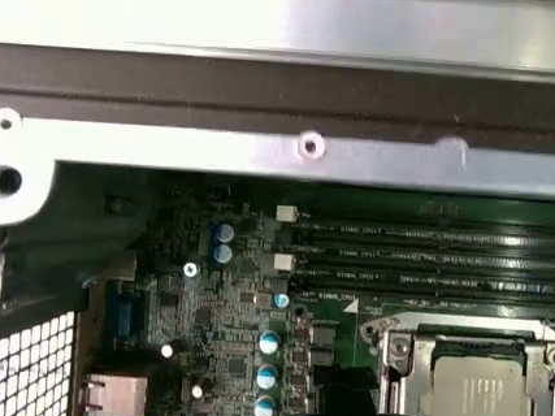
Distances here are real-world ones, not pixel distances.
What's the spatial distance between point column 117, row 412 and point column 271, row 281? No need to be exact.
I'd say 3 in.

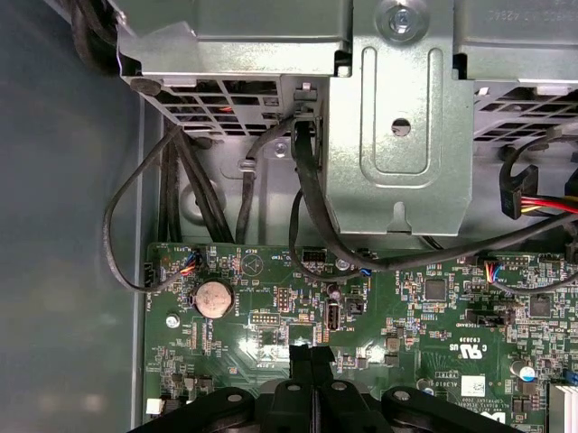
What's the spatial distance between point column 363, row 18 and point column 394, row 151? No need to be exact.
I'd say 2 in.

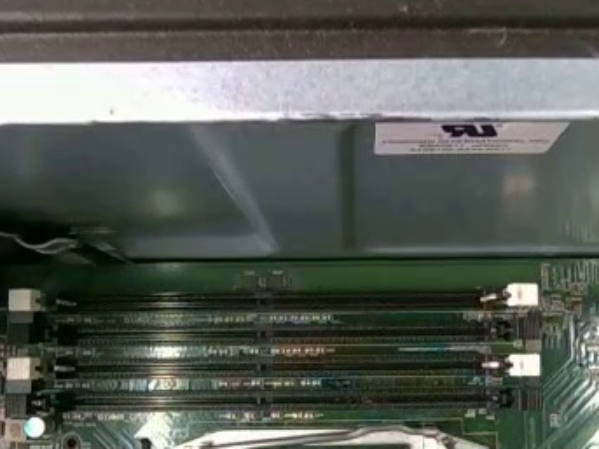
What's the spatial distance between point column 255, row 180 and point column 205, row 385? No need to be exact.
I'd say 4 in.

